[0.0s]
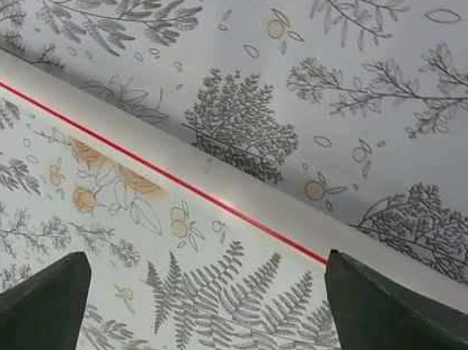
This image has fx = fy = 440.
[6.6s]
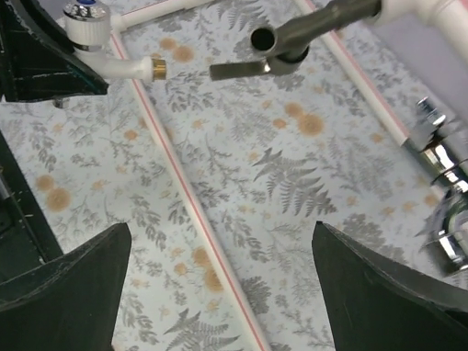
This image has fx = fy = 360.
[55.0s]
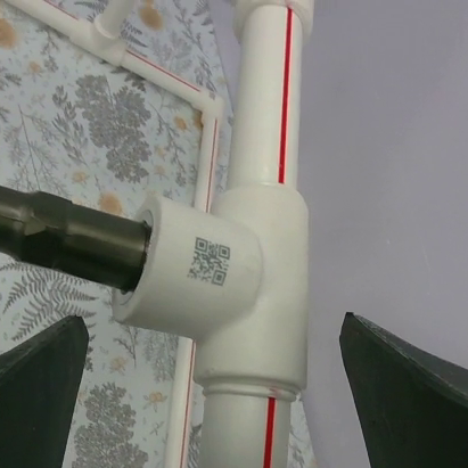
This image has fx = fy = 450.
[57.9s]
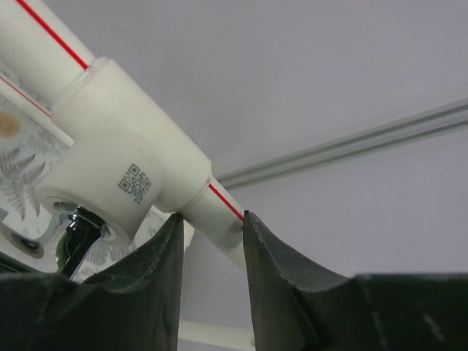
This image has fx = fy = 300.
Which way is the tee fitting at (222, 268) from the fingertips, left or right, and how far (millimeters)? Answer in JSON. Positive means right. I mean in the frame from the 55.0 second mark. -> {"right_mm": 3}
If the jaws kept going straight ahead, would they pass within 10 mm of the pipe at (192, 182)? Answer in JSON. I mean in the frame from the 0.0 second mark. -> {"result": false}
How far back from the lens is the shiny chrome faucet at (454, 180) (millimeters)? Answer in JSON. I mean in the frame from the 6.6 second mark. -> {"result_mm": 191}
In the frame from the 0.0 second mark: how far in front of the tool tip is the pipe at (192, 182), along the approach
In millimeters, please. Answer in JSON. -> {"result_mm": 58}
